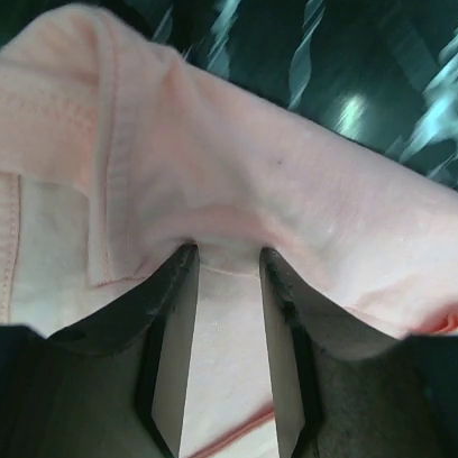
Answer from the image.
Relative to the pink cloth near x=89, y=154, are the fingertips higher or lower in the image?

The fingertips are lower in the image.

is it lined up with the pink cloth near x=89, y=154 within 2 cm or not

No

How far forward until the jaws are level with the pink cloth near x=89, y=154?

Roughly 1 cm ahead of the tips.

